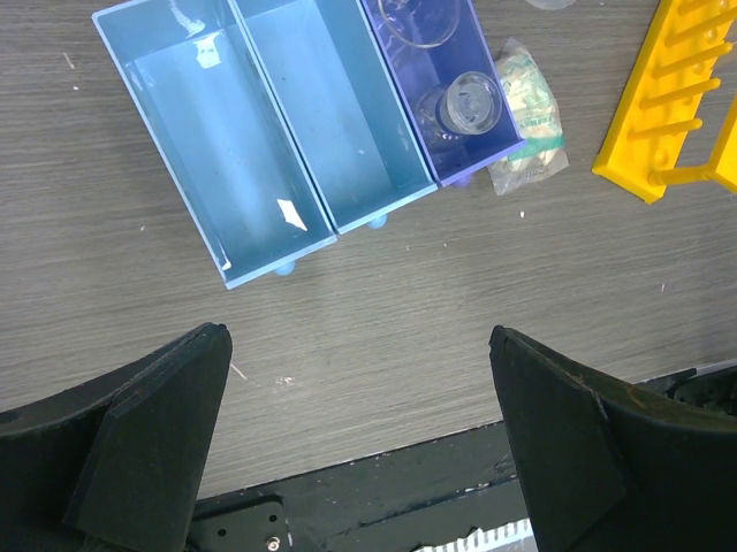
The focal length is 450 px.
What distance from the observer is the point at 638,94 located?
1.353ft

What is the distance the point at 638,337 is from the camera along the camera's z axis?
0.462 meters

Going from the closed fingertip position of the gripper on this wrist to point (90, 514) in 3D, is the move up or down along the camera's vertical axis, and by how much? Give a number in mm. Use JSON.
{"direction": "down", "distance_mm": 21}

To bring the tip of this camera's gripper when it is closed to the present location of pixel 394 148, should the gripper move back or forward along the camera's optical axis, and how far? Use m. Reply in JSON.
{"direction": "forward", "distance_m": 0.180}

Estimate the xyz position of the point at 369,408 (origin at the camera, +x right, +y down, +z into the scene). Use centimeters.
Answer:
(0.0, 11.2, 38.7)

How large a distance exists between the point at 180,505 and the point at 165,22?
283 mm

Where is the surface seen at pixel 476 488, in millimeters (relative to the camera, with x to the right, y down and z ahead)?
(101, 199, 425)

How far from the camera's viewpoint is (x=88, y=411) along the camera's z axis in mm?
76

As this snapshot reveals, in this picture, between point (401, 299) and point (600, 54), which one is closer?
point (401, 299)

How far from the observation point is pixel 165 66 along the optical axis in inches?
12.34

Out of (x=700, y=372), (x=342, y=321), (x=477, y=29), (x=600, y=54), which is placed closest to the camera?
(x=477, y=29)

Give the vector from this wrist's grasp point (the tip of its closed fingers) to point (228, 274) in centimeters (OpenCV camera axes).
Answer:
(-8.8, -2.1, 14.5)

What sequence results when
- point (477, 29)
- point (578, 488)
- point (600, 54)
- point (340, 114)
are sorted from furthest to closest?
point (600, 54) > point (340, 114) > point (477, 29) > point (578, 488)

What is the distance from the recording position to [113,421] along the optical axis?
8.0 centimetres

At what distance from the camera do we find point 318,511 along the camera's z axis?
383 millimetres

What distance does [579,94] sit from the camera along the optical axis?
0.412 meters

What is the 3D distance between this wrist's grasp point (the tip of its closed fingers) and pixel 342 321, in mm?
224

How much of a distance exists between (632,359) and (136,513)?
492 mm

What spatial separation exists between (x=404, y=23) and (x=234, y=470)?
38.2cm

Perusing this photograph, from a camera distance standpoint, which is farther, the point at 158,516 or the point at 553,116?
the point at 553,116

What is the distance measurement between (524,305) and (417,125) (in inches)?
8.23

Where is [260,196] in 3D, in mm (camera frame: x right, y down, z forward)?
(-82, -62, 340)

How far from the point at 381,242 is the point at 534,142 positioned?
15.1 centimetres

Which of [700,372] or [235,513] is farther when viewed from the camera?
[700,372]

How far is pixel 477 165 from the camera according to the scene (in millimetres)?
307

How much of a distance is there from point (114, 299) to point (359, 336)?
0.613ft

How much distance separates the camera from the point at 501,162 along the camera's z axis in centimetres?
36.5
